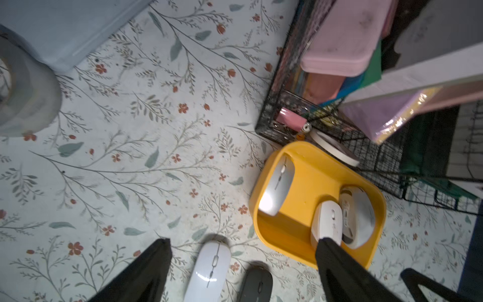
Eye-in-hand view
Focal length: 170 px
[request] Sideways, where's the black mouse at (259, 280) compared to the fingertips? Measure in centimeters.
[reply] 3 centimeters to the right
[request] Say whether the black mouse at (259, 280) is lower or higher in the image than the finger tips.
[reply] lower
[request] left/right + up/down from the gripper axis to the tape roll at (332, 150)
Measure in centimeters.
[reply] 14 centimeters to the right and 3 centimeters down
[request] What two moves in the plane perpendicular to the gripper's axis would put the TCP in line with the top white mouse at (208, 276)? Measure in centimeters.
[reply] 5 centimeters to the left and 20 centimeters down
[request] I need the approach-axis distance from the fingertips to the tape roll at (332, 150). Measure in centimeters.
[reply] 17 centimeters
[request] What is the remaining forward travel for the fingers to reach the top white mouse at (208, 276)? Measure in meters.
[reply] 0.09 meters
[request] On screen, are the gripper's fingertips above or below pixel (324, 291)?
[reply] above
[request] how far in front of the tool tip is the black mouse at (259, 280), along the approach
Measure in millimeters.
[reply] 105 millimeters
